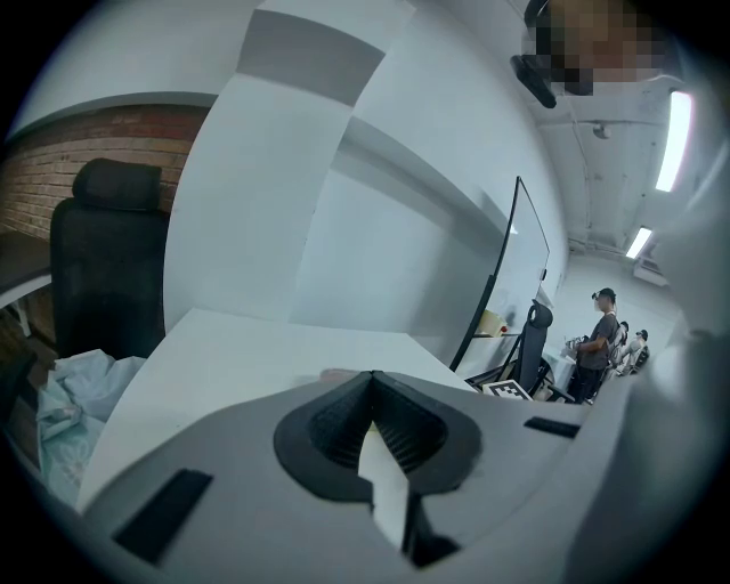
| deeper of pixel (503, 309) and pixel (243, 188) | Pixel (503, 309). |
| depth of pixel (245, 362) | 29.0 cm. |
| pixel (347, 303) distance from lens | 77.8 cm. |
| pixel (386, 131) z distance from camera | 46.7 cm. |
| straight-line distance pixel (245, 362) to pixel (243, 188) | 41.9 cm. |
